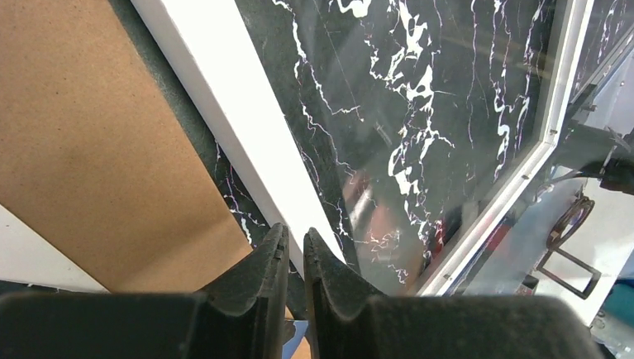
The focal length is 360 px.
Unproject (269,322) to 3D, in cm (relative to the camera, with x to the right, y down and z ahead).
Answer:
(-1.1, 3.3, 8.2)

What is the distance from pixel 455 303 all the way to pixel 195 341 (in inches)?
1.03

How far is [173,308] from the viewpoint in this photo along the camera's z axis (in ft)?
0.10

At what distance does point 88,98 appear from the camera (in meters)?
0.10

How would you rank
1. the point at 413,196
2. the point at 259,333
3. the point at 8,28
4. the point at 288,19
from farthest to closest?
1. the point at 413,196
2. the point at 288,19
3. the point at 8,28
4. the point at 259,333

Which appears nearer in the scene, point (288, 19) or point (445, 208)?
point (288, 19)

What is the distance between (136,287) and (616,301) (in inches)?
115.96

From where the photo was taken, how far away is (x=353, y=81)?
187mm

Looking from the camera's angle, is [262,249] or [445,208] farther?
[445,208]

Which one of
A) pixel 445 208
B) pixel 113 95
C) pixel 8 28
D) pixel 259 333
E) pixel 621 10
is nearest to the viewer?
pixel 259 333

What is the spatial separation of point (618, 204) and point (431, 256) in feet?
9.10

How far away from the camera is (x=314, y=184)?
0.20 metres

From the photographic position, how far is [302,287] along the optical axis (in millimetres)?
224

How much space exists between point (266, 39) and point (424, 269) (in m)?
0.30

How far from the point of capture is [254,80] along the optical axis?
0.12 meters

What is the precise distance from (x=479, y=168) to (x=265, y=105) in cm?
29.4

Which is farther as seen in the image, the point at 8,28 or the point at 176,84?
the point at 176,84

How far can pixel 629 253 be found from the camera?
224.7 cm

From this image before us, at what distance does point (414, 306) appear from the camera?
33 millimetres

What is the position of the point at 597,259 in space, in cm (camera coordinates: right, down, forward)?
(173.6, 49.6, 226.3)

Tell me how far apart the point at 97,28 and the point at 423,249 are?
1.022ft

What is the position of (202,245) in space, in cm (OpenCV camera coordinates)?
(-5.1, 2.9, 15.5)

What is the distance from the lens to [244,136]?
123 millimetres
